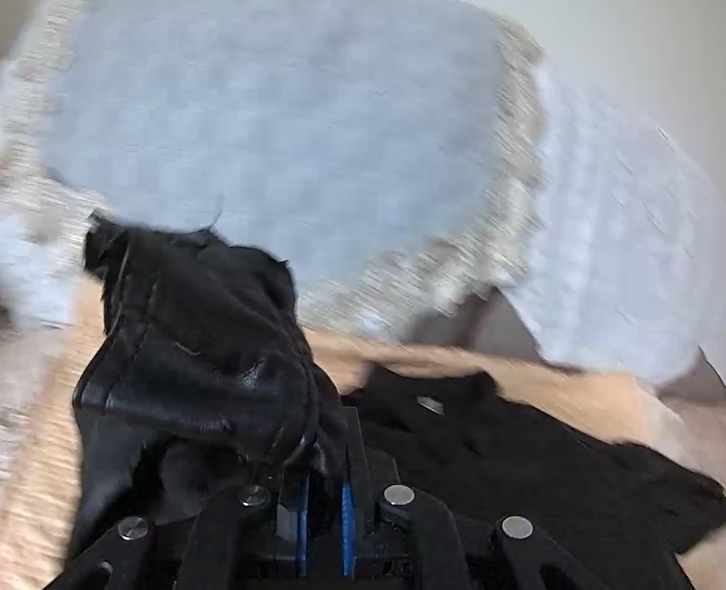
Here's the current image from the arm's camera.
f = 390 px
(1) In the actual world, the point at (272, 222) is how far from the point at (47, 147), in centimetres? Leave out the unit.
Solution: 32.2
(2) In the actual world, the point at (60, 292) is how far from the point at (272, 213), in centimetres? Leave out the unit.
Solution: 29.4
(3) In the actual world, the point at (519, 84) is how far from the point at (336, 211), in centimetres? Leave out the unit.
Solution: 34.3
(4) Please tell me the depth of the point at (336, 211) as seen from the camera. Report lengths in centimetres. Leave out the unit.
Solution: 43.1
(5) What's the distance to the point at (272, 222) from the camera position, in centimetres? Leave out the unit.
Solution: 42.0
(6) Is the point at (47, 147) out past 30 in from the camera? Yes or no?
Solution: No
